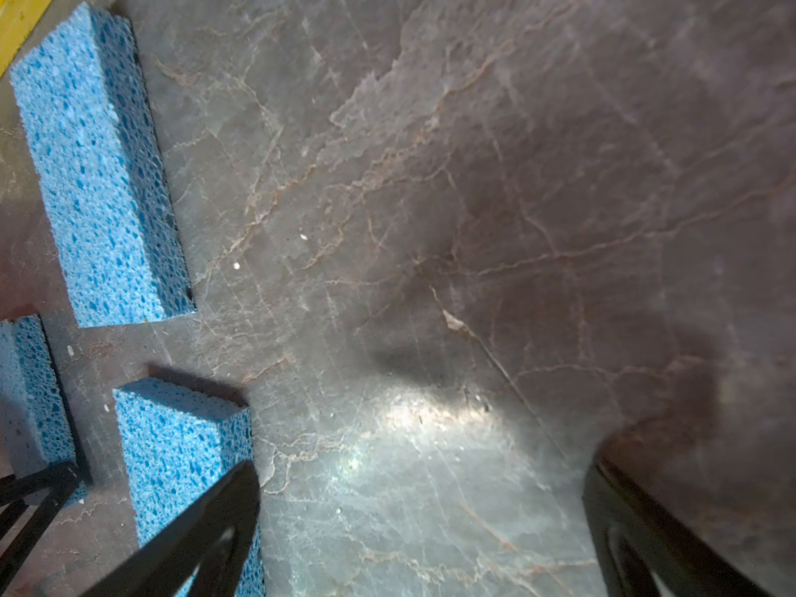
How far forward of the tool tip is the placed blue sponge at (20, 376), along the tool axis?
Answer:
112 mm
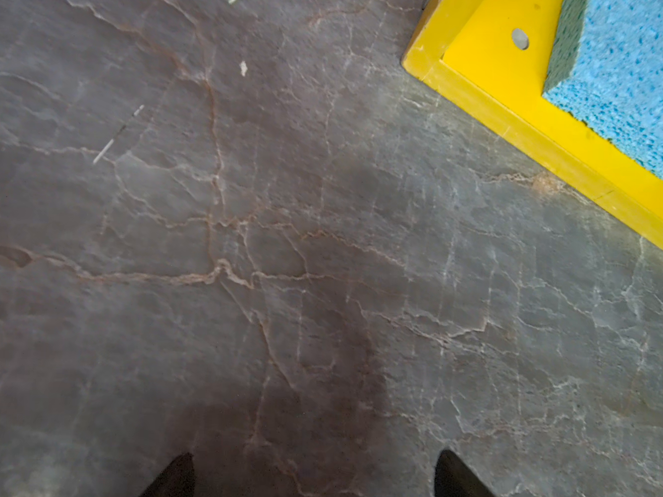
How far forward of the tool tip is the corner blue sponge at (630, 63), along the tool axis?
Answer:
107 mm
